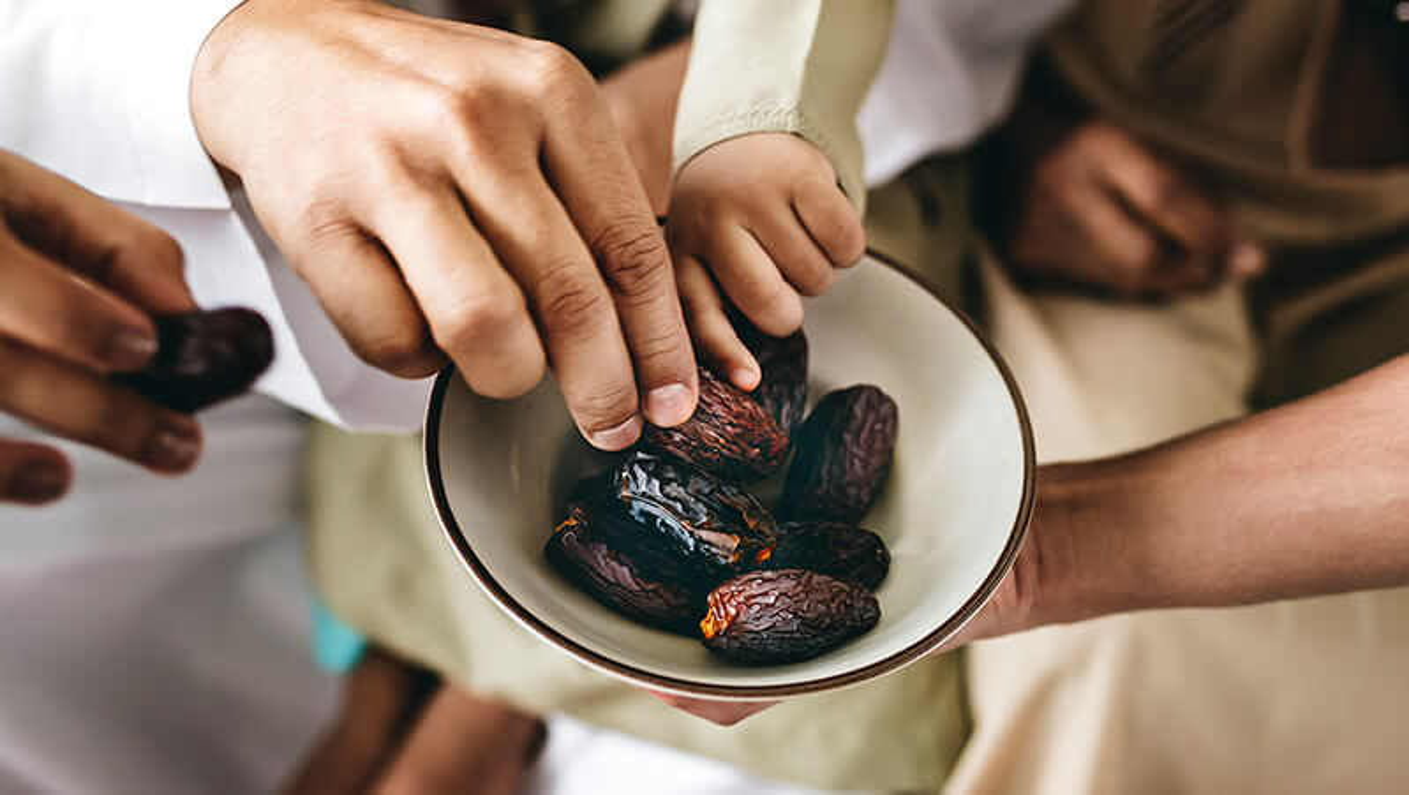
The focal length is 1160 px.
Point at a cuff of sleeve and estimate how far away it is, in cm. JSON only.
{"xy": [780, 124], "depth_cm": 34.2}
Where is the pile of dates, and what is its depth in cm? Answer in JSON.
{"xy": [725, 534], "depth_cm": 29.5}
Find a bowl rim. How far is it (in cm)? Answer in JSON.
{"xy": [783, 686], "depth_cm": 25.5}
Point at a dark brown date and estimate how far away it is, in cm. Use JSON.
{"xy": [688, 513], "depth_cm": 29.2}
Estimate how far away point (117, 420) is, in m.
0.29
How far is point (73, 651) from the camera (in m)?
0.47
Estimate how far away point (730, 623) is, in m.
0.28
